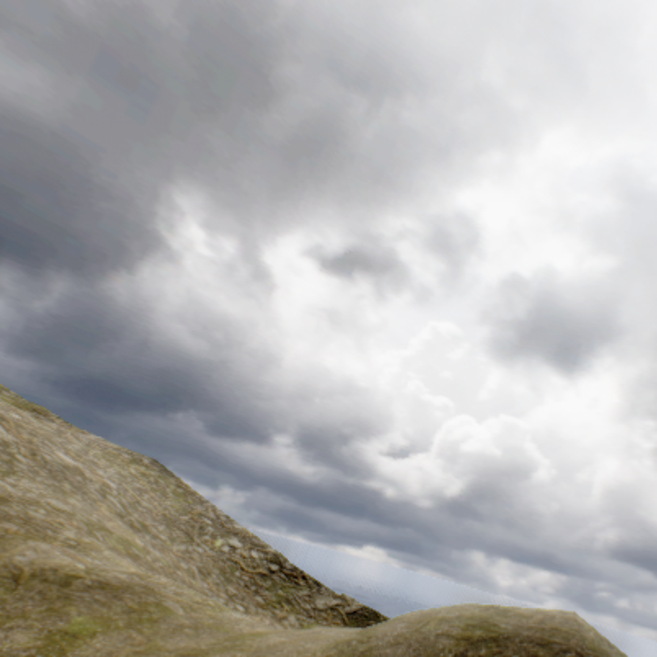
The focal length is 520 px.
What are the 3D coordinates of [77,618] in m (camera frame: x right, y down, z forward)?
(-6.35, 7.53, 13.30)

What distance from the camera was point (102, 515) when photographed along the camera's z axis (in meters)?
26.6

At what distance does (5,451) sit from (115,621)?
15472mm

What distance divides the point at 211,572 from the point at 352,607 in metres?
10.0

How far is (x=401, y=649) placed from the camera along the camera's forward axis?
10.9 meters

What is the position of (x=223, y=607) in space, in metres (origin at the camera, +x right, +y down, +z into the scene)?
(-3.56, 9.67, 17.32)

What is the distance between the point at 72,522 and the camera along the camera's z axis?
21834mm

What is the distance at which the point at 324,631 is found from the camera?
47.7 feet

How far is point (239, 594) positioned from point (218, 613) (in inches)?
673

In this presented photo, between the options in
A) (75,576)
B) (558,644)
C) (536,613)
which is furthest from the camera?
(75,576)

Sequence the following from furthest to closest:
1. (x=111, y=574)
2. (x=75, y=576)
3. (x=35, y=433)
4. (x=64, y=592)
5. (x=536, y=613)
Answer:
(x=35, y=433) → (x=111, y=574) → (x=75, y=576) → (x=64, y=592) → (x=536, y=613)

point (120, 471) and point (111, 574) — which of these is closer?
point (111, 574)

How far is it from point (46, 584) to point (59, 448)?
18919 millimetres

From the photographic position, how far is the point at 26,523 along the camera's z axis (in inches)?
763

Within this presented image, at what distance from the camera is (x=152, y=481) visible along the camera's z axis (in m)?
41.1

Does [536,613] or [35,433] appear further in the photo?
[35,433]

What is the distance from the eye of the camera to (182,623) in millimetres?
14177

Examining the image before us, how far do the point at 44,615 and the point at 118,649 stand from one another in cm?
237

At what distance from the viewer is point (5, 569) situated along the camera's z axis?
1502cm

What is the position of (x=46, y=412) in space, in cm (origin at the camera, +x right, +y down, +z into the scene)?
(-2641, 863, 5258)

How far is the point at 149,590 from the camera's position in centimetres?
1620

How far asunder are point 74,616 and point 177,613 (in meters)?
2.80

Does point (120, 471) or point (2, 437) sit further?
point (120, 471)
